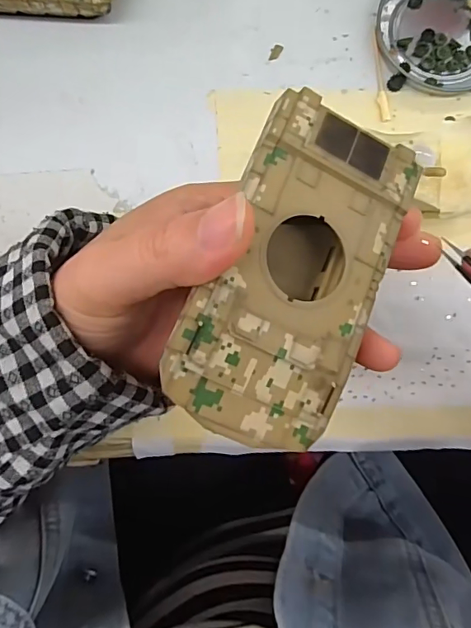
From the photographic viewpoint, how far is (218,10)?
0.852 ft

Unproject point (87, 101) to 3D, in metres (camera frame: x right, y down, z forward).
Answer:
(-0.088, -0.126, 0.260)

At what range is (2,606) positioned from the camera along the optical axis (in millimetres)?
218

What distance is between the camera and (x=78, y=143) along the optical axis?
0.260 metres

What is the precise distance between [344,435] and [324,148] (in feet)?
0.576

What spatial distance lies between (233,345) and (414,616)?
214 millimetres

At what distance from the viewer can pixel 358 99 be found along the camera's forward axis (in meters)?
0.257

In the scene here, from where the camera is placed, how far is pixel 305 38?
25.8cm

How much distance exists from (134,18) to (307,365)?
246mm

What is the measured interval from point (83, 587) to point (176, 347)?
254 millimetres

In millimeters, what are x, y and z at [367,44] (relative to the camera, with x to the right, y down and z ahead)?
(78, -159, 256)

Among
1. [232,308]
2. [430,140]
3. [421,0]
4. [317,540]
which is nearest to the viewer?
[232,308]

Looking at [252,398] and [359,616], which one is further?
[359,616]

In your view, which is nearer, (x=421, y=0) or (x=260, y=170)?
(x=260, y=170)

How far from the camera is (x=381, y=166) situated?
13.8 centimetres

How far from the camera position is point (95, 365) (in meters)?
0.151

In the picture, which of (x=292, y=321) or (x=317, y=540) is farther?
(x=317, y=540)

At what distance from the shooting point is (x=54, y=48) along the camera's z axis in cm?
25.9

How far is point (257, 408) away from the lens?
13.2cm

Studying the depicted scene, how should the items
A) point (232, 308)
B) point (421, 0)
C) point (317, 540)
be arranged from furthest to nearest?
point (317, 540), point (421, 0), point (232, 308)

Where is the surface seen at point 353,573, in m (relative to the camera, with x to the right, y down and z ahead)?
(0.069, 0.150, 0.306)

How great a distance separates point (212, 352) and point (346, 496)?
13.49 inches
